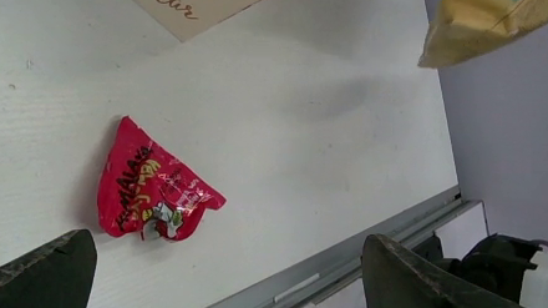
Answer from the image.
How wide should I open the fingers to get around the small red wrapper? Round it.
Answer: I'd say 0.08 m.
